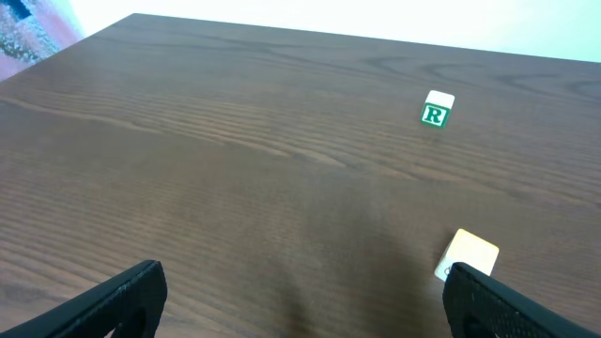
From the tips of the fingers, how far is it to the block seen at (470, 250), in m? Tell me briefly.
Distance is 0.177 meters.
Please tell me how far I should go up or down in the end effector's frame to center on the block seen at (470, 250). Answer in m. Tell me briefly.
It's 0.077 meters down.
